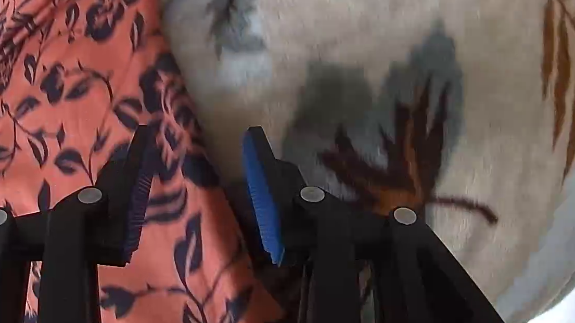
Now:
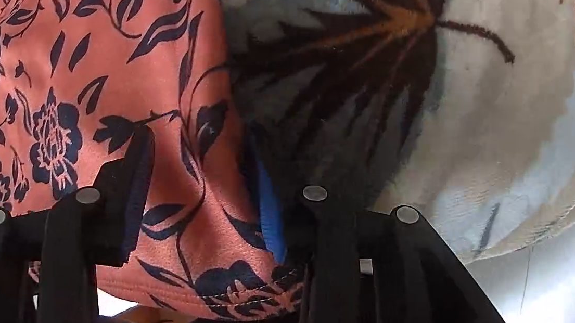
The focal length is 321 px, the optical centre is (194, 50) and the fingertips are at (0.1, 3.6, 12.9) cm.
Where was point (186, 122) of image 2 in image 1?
[199, 304]
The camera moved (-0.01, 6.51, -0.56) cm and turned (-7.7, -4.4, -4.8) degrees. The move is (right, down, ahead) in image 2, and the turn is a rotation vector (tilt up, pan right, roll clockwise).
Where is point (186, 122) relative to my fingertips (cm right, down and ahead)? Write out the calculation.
Same point in image 1: (199, 304)
Lens distortion: too large to triangulate
Depth ≈ 11.7 cm
Right of the camera = (x − centre x) × depth / focal length = (186 − 194) × 11.7 / 321 = -0.3 cm
Down from the camera = (y − centre y) × depth / focal length = (122 − 50) × 11.7 / 321 = 2.6 cm
From the fingertips = (right, down, depth) − fingertips = (-0.3, 2.6, 11.7) − (0.1, 3.6, 12.9) = (-0.4, -1.0, -1.2) cm
Between the fingers? maybe
